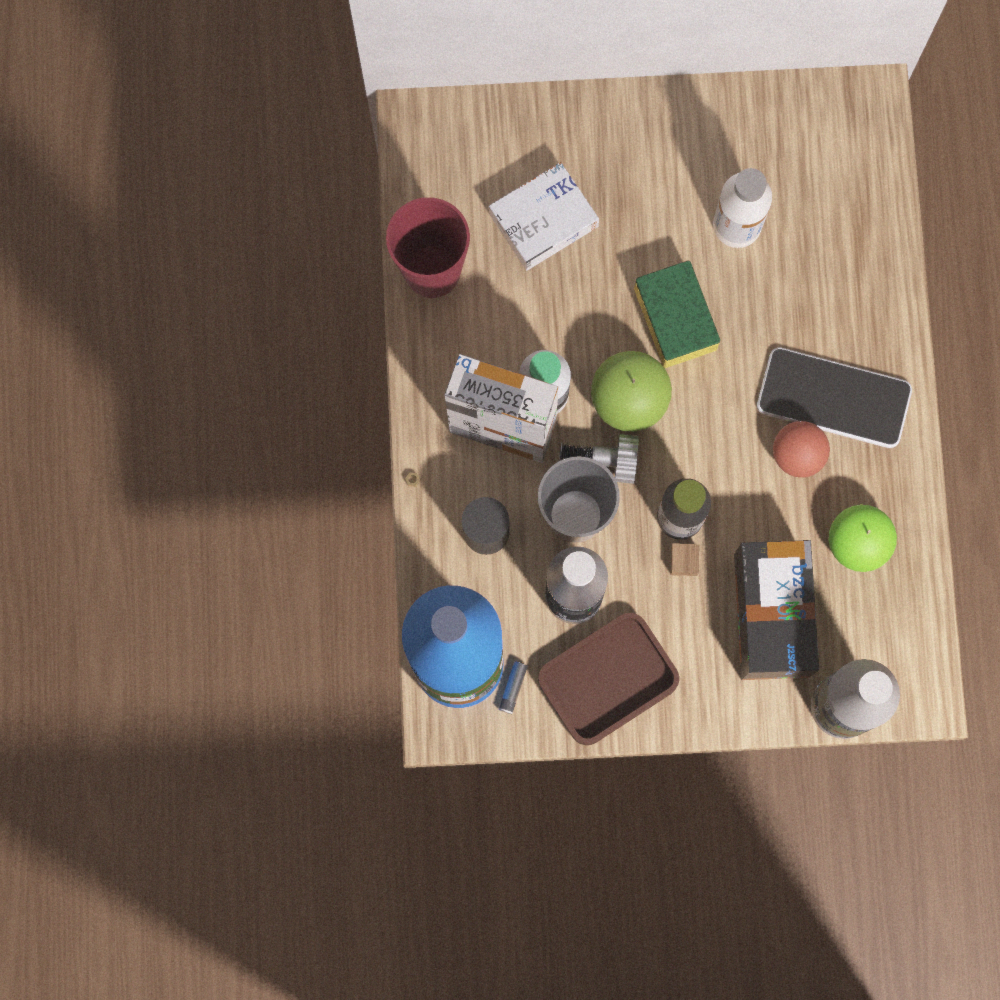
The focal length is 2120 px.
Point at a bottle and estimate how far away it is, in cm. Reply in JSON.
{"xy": [683, 508], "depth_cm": 199.6}
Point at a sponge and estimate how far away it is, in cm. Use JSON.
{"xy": [677, 314], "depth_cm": 211.2}
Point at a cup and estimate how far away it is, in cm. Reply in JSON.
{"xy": [578, 498], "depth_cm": 211.1}
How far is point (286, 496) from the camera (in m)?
2.737
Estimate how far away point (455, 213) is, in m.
2.059
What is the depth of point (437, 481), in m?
2.119
